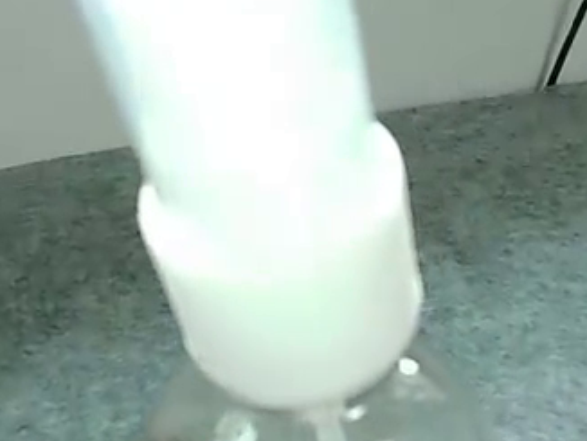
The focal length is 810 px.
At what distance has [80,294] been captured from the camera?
24.9cm

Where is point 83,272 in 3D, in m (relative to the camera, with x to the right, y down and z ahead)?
(-0.067, 0.017, 0.258)

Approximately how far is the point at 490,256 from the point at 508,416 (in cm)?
7.3

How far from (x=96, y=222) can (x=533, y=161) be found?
17.2 cm

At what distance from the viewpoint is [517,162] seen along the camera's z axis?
0.329 metres

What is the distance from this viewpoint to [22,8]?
28.4 cm

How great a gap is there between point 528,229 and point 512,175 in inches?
1.45

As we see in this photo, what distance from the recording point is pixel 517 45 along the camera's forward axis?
1.271 ft

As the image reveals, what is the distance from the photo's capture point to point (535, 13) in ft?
1.248

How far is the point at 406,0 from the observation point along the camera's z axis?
1.140ft

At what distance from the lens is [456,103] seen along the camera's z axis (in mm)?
369

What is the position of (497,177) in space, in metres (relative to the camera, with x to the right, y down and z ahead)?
(0.079, -0.016, 0.319)

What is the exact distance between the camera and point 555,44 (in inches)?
15.62

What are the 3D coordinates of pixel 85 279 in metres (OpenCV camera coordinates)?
(-0.066, 0.019, 0.255)

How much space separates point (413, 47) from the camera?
1.189 ft
